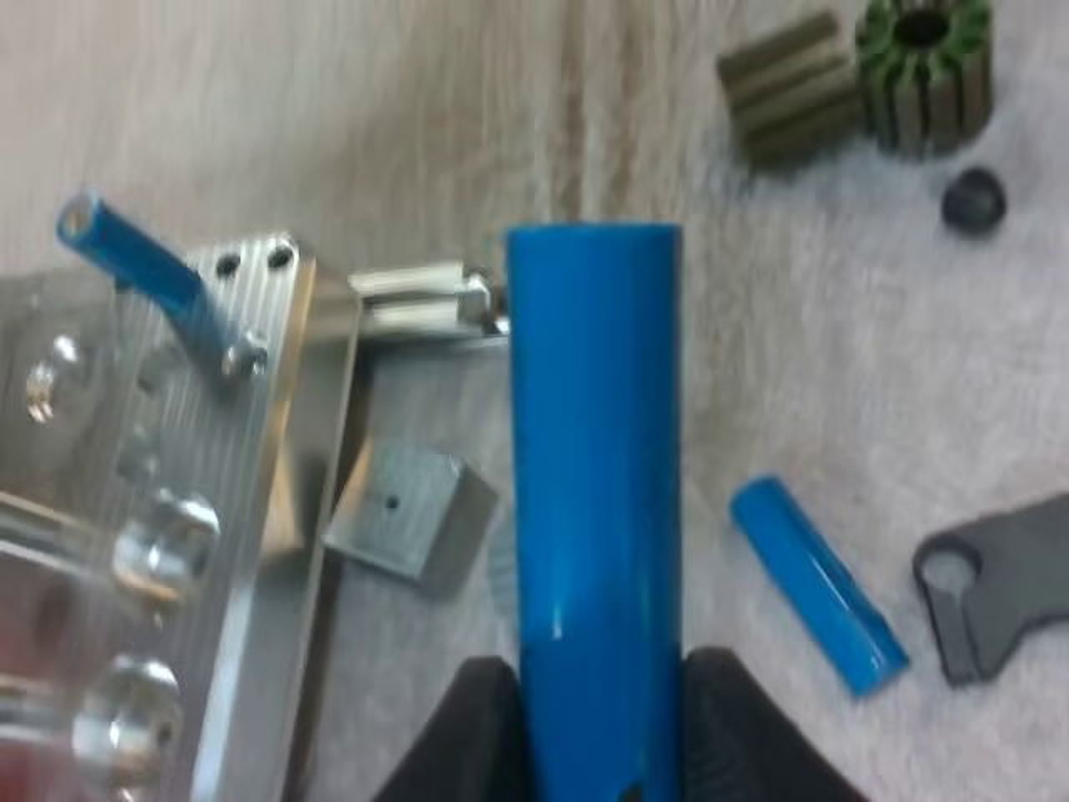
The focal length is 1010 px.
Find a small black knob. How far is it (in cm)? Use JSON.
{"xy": [972, 201], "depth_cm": 30.8}
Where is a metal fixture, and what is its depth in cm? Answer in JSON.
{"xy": [152, 553], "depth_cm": 32.5}
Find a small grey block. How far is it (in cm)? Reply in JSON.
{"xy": [410, 517], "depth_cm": 32.5}
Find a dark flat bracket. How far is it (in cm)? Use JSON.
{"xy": [1003, 577], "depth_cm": 26.8}
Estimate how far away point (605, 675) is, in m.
0.09
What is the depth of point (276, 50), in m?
0.48
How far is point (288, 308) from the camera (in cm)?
33.8
